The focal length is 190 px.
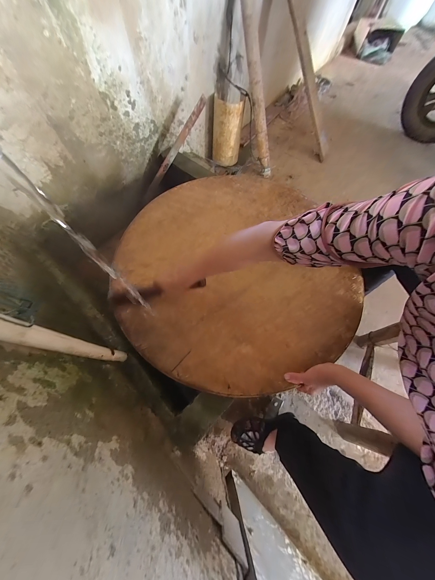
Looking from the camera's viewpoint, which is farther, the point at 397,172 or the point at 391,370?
the point at 397,172

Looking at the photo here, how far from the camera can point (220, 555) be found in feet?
0.855

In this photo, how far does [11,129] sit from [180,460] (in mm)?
864

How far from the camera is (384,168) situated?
1290mm

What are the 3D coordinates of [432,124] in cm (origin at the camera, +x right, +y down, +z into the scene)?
(156.1, -120.2, 136.5)

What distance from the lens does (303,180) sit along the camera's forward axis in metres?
1.153

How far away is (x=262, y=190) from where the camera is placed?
74.2cm

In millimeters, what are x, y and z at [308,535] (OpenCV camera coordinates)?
(251, 681, 521)

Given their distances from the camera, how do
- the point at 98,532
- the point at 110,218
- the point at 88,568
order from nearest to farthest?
the point at 88,568 → the point at 98,532 → the point at 110,218

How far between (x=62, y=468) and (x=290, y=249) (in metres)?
0.351

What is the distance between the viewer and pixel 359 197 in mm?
1357

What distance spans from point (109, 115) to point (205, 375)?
86.9 cm

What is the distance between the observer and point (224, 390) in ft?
1.448

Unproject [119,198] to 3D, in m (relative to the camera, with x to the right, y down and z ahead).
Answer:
(-0.435, -0.407, 0.839)

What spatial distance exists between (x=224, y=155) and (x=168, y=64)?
441mm

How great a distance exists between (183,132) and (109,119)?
282 millimetres

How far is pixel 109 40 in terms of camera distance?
20.54 inches

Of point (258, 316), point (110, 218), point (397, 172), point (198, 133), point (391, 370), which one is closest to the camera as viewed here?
point (258, 316)

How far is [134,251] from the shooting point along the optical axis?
61.8 centimetres

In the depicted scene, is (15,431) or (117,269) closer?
(15,431)

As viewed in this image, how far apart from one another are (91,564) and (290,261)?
1.192ft

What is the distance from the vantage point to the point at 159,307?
0.515 metres
